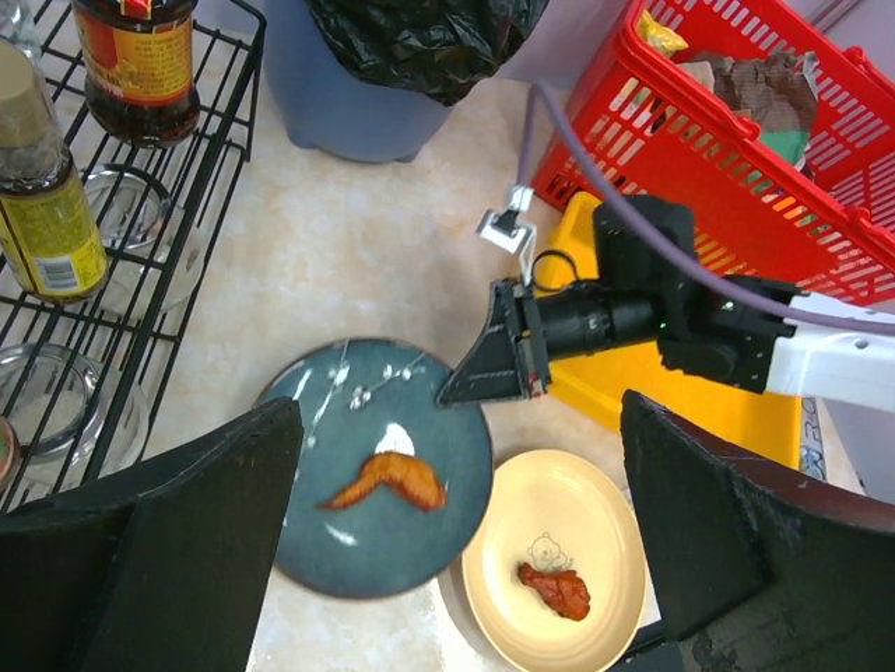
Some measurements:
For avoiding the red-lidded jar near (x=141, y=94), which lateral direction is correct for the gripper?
right
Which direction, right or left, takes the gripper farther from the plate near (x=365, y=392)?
right
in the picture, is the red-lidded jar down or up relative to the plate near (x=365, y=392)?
up
